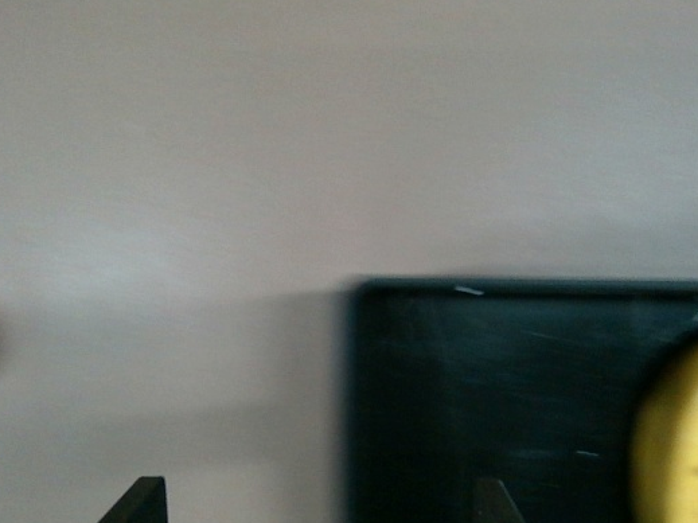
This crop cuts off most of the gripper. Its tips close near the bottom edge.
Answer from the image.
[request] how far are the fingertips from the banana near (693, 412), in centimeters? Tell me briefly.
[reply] Roughly 24.7 cm.
